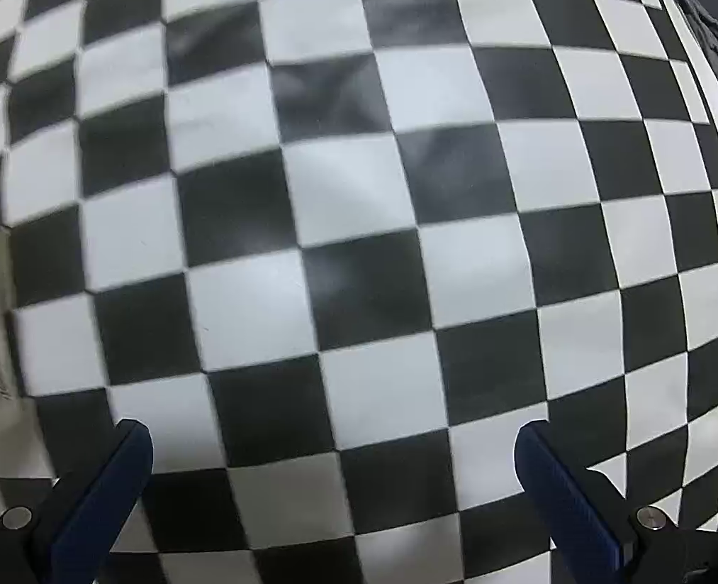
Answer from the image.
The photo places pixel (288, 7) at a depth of 17 cm.
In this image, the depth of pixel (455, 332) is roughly 17 cm.
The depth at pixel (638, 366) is 18 cm.
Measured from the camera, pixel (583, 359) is 17 cm away.
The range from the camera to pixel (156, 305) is 16 cm.
